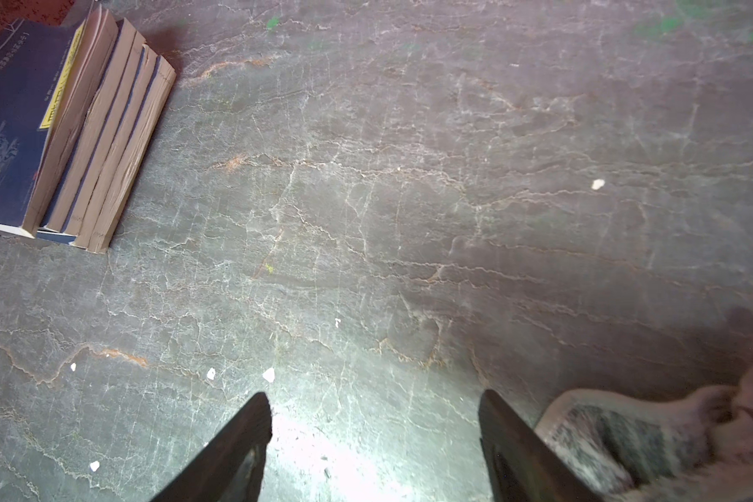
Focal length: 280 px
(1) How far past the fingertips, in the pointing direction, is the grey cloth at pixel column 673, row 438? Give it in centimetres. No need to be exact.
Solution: 1 centimetre
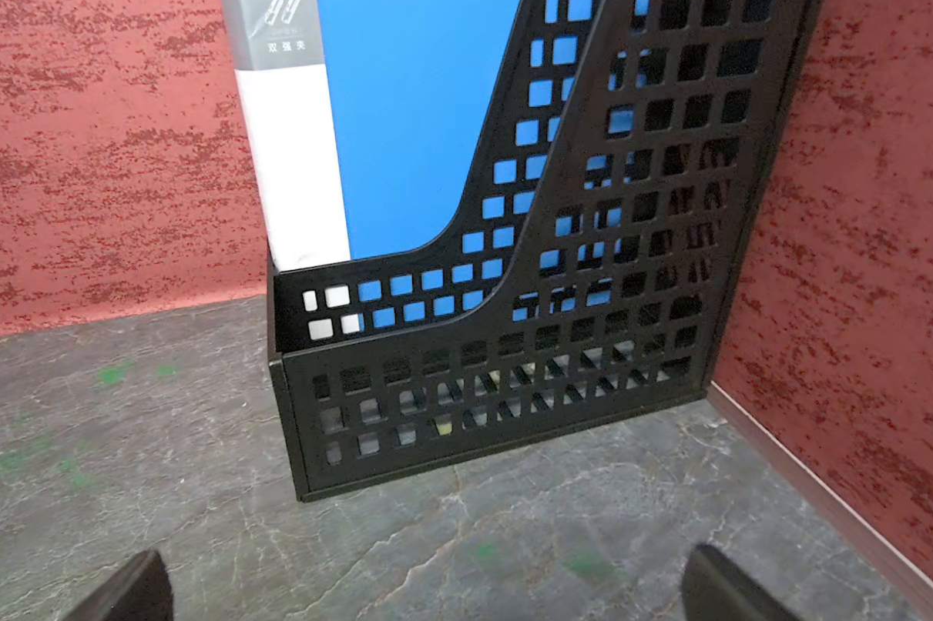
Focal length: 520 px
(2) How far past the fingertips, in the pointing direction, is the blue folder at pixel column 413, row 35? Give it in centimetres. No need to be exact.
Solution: 24 centimetres
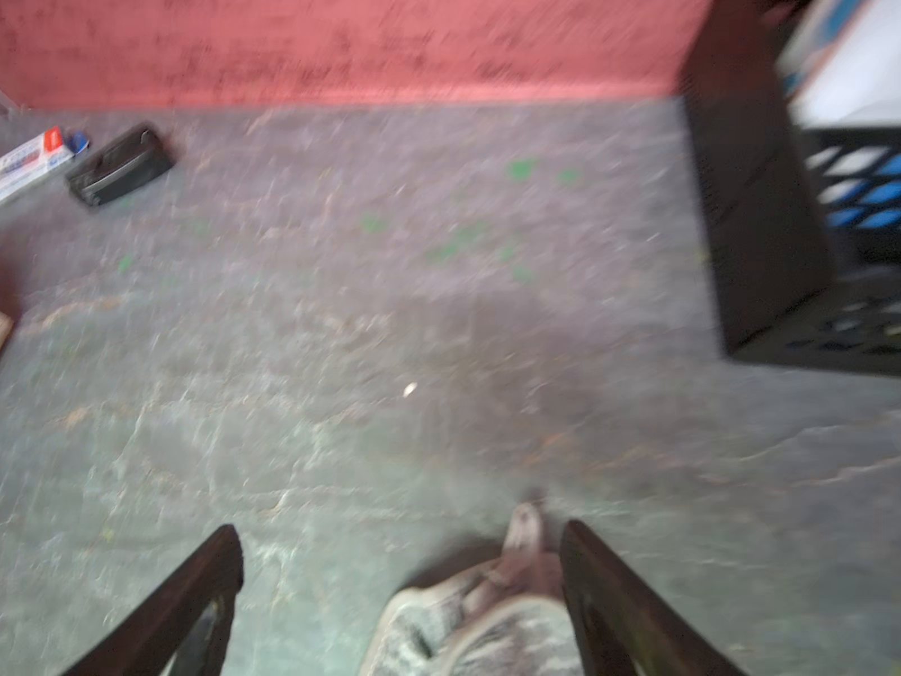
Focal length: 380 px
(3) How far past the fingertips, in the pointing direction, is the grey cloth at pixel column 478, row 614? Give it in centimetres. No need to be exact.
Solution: 4 centimetres
